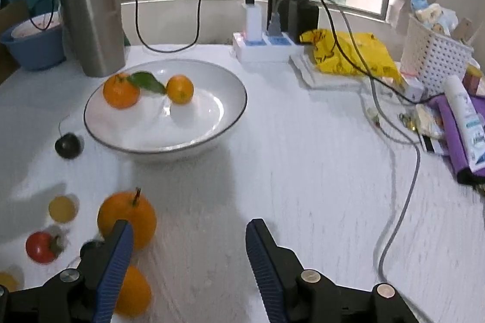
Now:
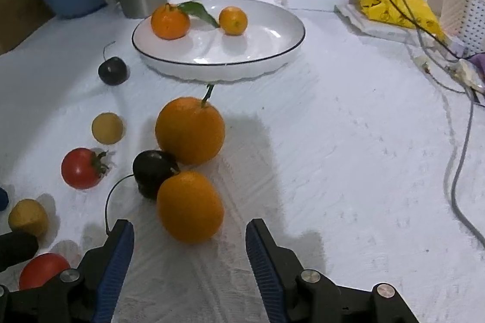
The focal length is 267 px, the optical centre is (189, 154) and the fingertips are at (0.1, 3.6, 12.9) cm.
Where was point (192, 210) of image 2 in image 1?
[127, 291]
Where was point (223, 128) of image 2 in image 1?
[153, 220]
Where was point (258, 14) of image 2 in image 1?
[205, 79]
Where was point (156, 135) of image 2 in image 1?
[98, 225]
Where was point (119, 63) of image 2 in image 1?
[73, 139]
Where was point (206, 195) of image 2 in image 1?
[134, 283]
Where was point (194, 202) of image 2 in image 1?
[128, 286]
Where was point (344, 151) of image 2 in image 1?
[278, 228]
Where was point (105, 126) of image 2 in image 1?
[59, 209]
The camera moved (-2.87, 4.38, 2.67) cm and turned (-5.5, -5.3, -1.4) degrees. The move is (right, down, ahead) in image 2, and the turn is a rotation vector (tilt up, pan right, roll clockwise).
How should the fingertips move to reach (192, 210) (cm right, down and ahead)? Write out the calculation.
In image 1: (127, 291)
Lens distortion: too large to triangulate
Depth ≈ 12.5 cm
Right of the camera = (x - centre x) * depth / focal length = (192 - 189) * 12.5 / 267 = 0.1 cm
Down from the camera = (y - centre y) * depth / focal length = (210 - 154) * 12.5 / 267 = 2.6 cm
From the fingertips = (right, down, depth) - fingertips = (0.1, 2.6, 12.5) - (0.1, 3.6, 12.9) = (0.0, -1.0, -0.4) cm
Between the fingers? maybe
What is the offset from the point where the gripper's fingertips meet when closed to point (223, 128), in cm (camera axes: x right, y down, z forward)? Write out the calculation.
In image 1: (153, 220)
Lens distortion: small
With the camera's turn undone = (153, 220) rotated by (5.5, 5.3, 1.4) degrees = (177, 192)
Parallax in y = 192 - 128 = 64 px
Pixels from centre = 192 - 154 = 38 px
Depth = (focal length * move down - pixels from centre * move ahead) / parallax = (267 * 4.38 - 38 * 2.67) / 64 = (1169.46 - 101.46) / 64 = 1068 / 64 = 16.7 cm
Right of the camera = (x - centre x) * depth / focal length = (223 - 189) * 16.7 / 267 = 2.1 cm
Down from the camera = (y - centre y) * depth / focal length = (128 - 154) * 16.7 / 267 = -1.6 cm
From the fingertips = (right, down, depth) - fingertips = (2.1, -1.6, 16.7) - (0.1, 3.6, 12.9) = (2.0, -5.2, 3.8) cm
Between the fingers? no
